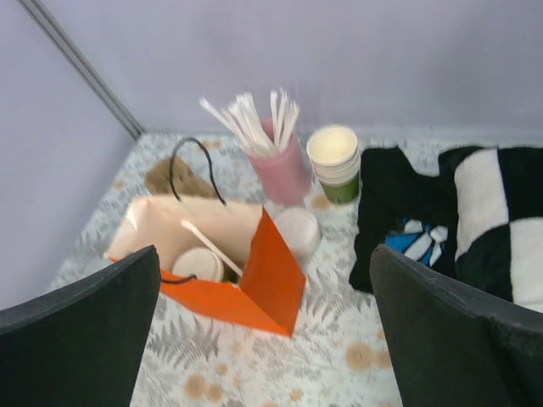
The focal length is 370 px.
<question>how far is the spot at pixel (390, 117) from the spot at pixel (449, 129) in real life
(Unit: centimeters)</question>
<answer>12.5 cm</answer>
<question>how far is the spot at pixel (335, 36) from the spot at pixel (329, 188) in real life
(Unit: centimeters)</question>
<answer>28.2 cm</answer>
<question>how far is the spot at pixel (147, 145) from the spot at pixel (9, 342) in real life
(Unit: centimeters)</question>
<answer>106.9 cm</answer>
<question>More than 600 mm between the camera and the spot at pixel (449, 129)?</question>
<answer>Yes</answer>
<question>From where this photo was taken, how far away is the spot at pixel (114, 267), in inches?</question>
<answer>4.5 in</answer>
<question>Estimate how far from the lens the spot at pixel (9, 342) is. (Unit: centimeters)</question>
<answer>6.2 cm</answer>
